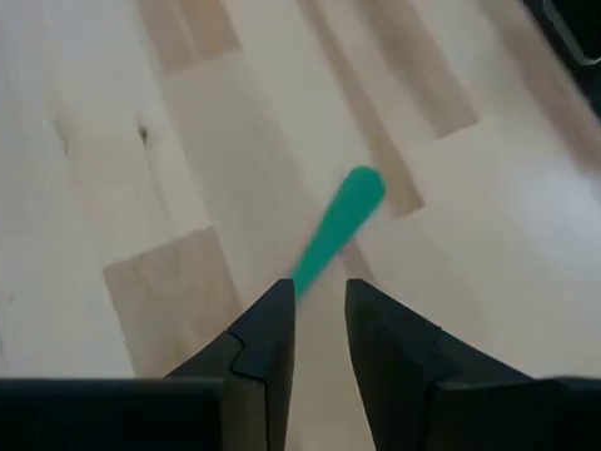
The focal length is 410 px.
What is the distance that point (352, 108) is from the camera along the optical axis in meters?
0.182

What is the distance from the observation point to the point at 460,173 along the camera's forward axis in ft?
0.586

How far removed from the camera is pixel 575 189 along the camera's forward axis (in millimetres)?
182

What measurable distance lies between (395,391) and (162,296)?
0.356ft

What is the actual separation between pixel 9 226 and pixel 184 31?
112 mm

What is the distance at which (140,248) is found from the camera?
15.8cm

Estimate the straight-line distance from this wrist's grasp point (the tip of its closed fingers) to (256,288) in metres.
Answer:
0.054

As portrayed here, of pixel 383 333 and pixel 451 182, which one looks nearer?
pixel 383 333

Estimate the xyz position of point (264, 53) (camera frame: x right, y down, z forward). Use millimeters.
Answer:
(-16, -78, 184)

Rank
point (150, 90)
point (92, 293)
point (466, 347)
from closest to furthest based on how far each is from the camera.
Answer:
point (466, 347) < point (92, 293) < point (150, 90)

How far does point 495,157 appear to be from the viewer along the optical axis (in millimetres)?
182

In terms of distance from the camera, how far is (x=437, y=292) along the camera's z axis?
6.47 inches

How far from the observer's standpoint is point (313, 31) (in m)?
0.190

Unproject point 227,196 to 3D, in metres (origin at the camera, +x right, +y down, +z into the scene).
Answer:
(-0.030, -0.012, 0.166)

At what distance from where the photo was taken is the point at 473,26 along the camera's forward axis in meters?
0.198

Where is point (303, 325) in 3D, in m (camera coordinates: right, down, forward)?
(0.001, 0.039, 0.157)

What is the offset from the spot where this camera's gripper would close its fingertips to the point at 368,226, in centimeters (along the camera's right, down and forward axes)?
(2.2, -2.0, 5.9)

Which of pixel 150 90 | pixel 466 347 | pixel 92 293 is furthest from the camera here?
pixel 150 90

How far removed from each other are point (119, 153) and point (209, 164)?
38 millimetres

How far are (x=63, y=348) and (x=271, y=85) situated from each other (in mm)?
136

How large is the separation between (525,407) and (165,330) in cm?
13.5

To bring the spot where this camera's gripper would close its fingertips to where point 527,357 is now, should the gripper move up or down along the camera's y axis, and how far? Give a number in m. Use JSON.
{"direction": "down", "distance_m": 0.031}

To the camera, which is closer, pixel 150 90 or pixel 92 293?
pixel 92 293

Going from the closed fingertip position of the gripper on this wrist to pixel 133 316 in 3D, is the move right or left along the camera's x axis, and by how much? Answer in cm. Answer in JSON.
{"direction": "left", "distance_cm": 7.0}

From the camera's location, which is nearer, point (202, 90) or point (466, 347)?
point (466, 347)

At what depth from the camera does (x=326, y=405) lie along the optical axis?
5.92 inches

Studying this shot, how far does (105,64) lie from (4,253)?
90 millimetres
